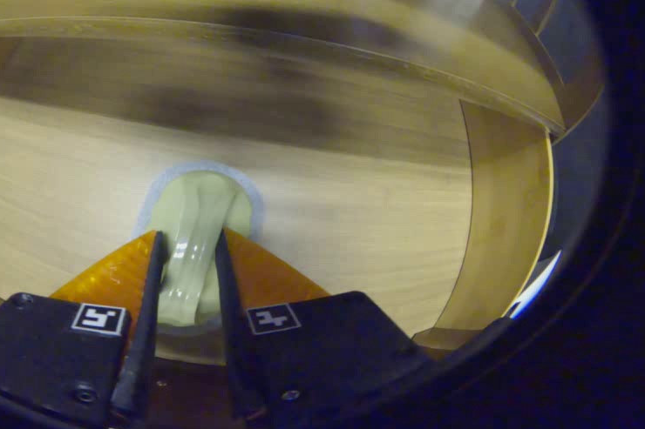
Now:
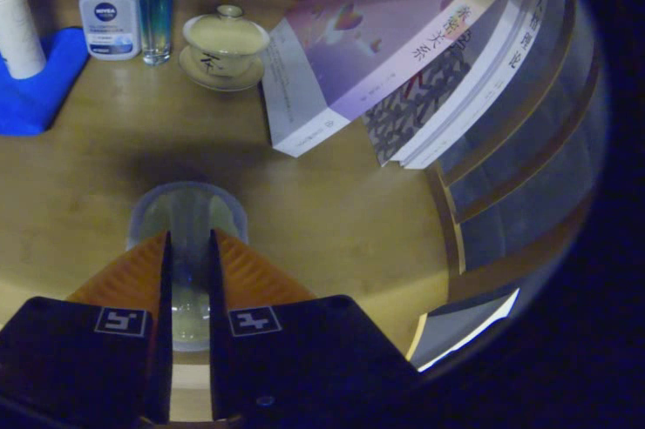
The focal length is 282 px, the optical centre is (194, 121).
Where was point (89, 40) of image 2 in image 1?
out of view
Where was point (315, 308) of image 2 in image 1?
on the gripper
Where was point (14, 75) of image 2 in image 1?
out of view
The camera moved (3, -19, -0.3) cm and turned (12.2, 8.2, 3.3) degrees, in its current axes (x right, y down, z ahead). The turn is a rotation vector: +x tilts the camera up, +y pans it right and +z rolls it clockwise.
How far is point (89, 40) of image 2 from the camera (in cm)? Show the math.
In image 1: out of view, so can't triangulate
Depth by eye ≈ 27.6 cm
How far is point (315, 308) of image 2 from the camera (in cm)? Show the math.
In image 1: it moves with the camera, so can't triangulate
Depth by eye ≈ 6.2 cm
